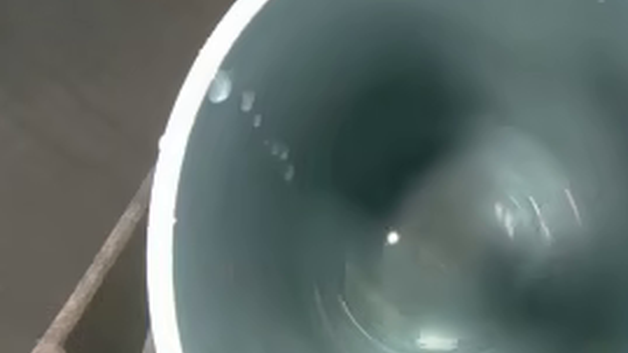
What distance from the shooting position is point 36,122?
10.05 inches

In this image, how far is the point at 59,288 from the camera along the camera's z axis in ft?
0.816

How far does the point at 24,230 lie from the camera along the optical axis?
25.0 centimetres

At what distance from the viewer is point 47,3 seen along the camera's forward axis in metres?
0.261

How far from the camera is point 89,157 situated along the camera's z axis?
255mm

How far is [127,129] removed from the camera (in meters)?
0.258

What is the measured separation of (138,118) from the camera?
259 millimetres

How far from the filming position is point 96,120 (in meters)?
0.257
